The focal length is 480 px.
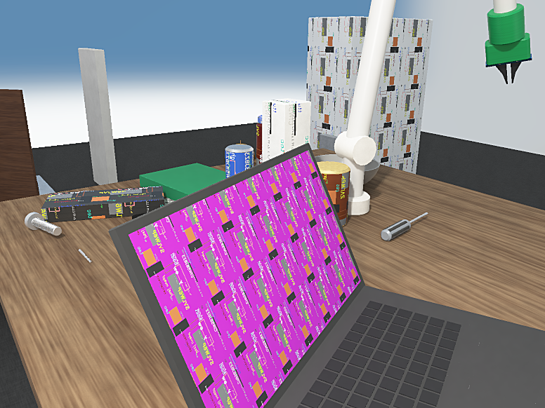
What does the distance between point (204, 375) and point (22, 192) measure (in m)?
1.901

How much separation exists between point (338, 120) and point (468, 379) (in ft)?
6.671

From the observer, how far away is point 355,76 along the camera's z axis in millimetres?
2315

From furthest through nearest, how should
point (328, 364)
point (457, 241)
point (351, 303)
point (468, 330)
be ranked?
point (457, 241)
point (351, 303)
point (468, 330)
point (328, 364)

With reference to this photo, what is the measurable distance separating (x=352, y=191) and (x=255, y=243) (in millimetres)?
483

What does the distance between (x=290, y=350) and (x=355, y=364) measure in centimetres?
7.2

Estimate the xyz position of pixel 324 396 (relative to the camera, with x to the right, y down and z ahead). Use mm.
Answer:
(49, 182, 452)

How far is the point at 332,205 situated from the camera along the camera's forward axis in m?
0.639

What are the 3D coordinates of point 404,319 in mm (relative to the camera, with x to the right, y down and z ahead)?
(158, 138, 574)

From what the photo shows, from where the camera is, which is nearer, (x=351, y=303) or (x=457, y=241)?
(x=351, y=303)

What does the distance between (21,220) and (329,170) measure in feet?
1.900

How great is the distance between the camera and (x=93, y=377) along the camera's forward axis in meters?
0.492

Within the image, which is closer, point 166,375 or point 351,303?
point 166,375

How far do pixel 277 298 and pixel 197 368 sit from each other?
0.130 metres

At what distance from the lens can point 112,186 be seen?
1103 mm

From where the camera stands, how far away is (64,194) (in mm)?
949

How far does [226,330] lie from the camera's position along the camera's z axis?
0.415m

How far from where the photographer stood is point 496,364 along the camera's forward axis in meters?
0.497

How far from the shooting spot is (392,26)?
2370 mm

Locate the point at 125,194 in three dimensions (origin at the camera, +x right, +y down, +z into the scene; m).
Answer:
(-0.292, -0.019, 0.953)

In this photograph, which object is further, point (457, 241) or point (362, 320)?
point (457, 241)

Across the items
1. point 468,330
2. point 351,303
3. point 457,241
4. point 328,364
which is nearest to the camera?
point 328,364

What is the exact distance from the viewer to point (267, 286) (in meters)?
0.479
